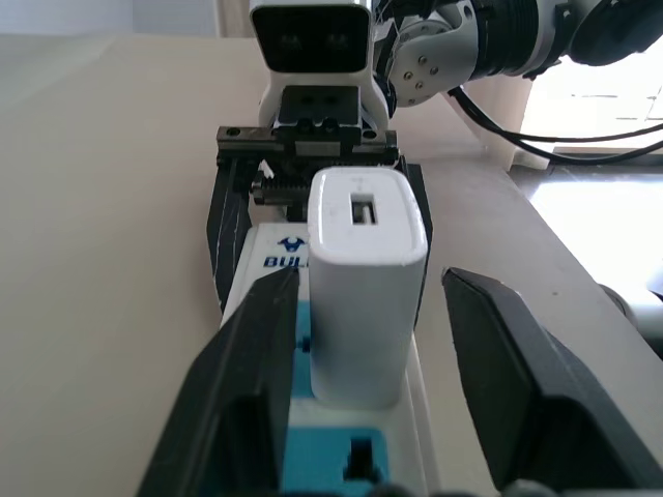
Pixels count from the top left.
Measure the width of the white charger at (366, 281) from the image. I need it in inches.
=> 0.9 inches
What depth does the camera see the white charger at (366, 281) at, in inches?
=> 3.2 inches
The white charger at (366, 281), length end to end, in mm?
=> 61 millimetres
